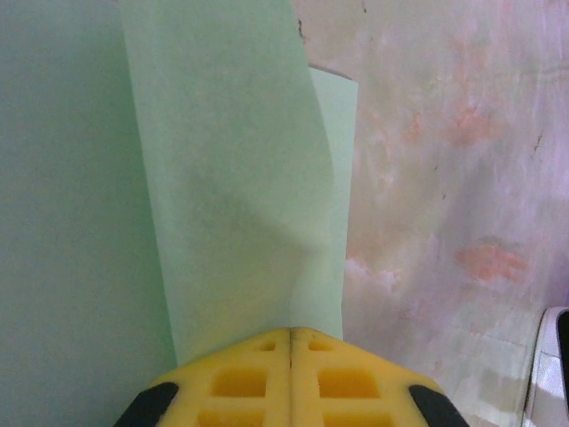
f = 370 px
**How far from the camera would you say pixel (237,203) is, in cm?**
Its depth is about 8 centimeters.

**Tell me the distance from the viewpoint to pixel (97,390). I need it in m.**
Estimated at 0.06 meters.

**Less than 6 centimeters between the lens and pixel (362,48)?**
No.

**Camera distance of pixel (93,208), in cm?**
I'd estimate 6 centimeters.

